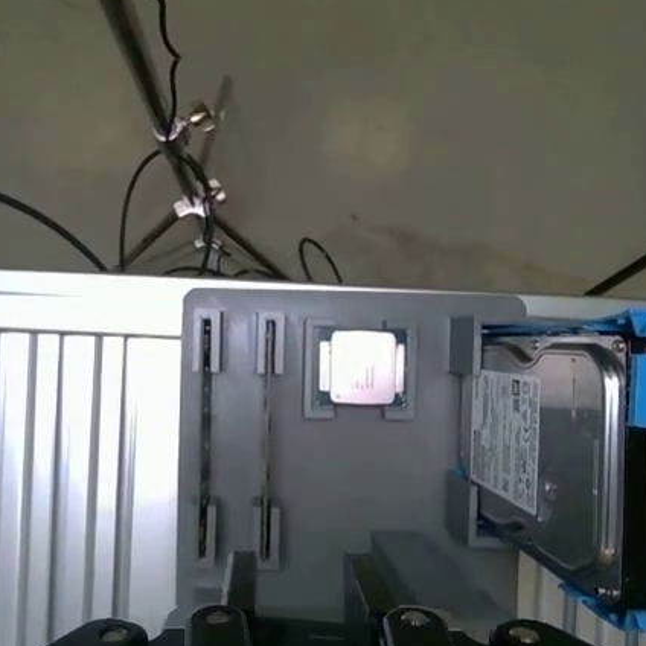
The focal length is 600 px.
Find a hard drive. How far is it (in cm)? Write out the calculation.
Location: (573, 480)
Endpoints: (568, 334), (568, 582)
Span in the image = 582 - 334 = 248 px
Real span ≈ 10.1 cm
Distance from the camera = focal length · real span / span in the image = 600 · 10.1 / 248 = 24.4 cm
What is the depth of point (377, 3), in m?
1.229
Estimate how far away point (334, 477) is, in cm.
36.0
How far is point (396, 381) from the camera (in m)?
0.349
